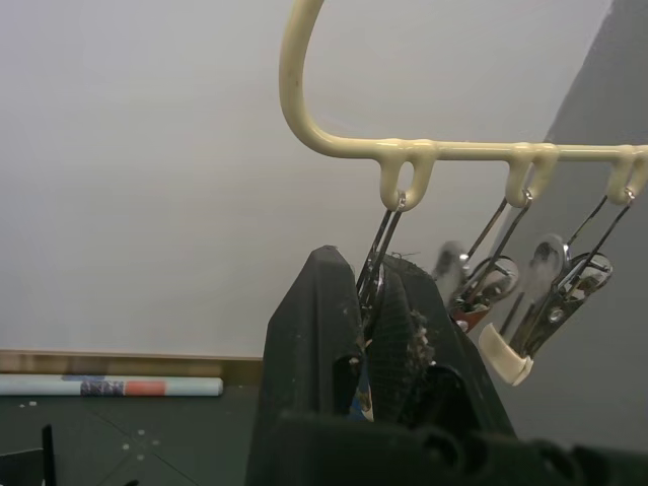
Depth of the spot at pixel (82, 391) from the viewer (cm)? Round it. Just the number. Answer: 94
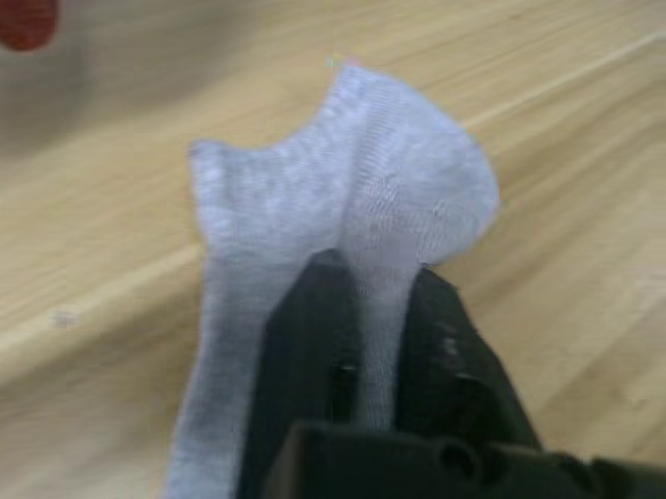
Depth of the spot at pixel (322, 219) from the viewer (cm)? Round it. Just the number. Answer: 10
